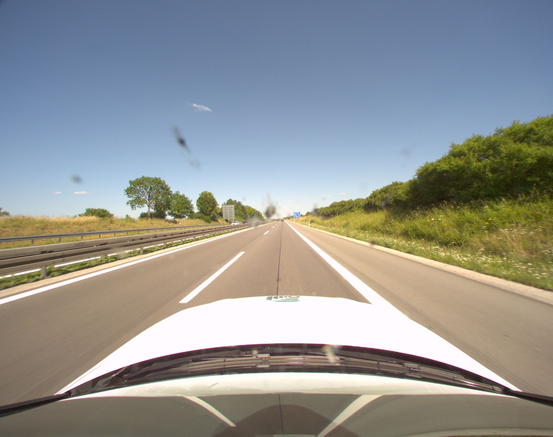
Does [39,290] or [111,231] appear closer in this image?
[39,290]

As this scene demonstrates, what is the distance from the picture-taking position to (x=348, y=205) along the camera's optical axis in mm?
36298

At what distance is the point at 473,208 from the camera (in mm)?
10833

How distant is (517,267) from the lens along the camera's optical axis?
5.32 meters

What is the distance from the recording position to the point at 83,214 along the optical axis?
29.5 m

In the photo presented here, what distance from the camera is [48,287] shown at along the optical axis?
4.85 metres

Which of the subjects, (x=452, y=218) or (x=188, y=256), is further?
(x=452, y=218)

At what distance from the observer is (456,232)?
957 cm

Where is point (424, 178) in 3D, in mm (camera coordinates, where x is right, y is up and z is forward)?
(9632, 2538, 13817)

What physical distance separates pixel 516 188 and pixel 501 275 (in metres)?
7.15

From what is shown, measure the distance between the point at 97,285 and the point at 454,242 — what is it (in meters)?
13.2

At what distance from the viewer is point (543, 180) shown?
9.48 metres

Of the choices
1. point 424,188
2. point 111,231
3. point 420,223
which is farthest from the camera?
point 111,231

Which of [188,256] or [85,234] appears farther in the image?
[85,234]

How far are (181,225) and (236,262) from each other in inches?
1793

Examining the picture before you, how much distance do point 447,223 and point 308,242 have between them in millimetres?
7377

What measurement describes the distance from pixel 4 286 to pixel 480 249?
1396 centimetres

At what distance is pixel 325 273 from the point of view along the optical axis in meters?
5.72

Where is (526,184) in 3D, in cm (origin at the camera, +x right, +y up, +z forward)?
(1106, 147, 930)

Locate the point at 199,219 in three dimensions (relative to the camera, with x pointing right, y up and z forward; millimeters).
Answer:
(-28827, -626, 73571)

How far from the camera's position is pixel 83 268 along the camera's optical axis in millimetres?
6913

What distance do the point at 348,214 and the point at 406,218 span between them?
17166 mm

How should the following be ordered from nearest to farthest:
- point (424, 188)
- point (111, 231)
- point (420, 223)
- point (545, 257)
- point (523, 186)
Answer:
1. point (545, 257)
2. point (523, 186)
3. point (420, 223)
4. point (424, 188)
5. point (111, 231)
